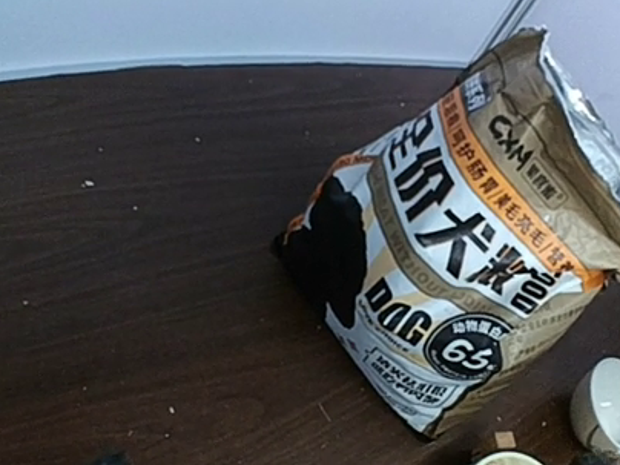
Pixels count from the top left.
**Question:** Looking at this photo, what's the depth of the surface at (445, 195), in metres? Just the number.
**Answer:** 0.302

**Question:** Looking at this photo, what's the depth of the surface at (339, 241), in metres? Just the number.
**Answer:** 0.386

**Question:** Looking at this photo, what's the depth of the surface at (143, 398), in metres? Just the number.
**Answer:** 0.381

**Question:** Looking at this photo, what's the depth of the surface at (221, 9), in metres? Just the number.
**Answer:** 0.625

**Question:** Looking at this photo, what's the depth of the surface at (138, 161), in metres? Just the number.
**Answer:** 0.519

